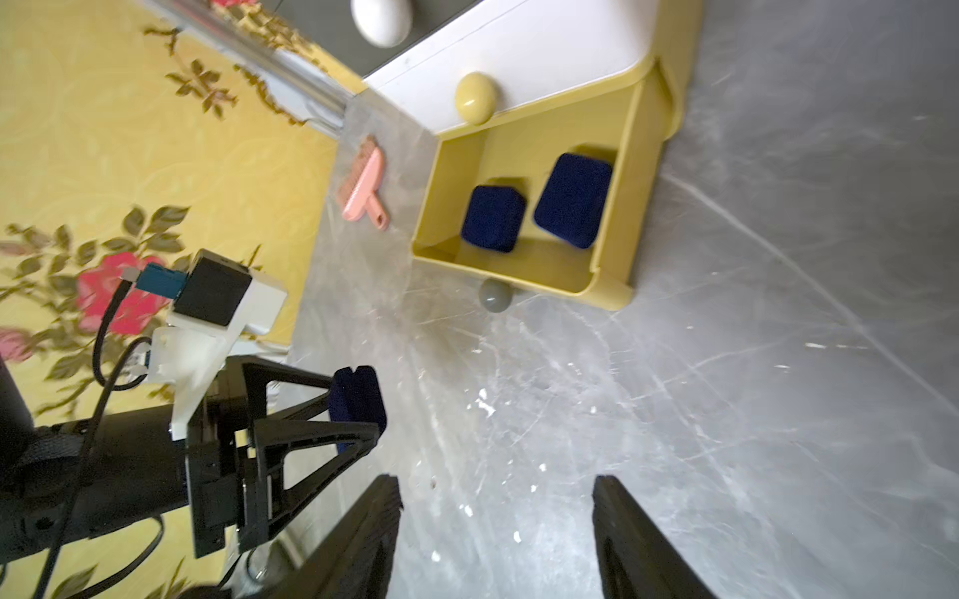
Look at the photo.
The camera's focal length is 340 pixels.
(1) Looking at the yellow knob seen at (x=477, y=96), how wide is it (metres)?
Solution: Around 0.029 m.
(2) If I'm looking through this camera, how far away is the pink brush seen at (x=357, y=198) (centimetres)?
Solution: Around 56.7 cm.
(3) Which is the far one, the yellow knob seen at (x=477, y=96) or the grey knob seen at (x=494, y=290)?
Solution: The grey knob.
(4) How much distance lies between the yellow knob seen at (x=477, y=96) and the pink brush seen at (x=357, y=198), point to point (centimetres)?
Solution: Around 41.0 cm.
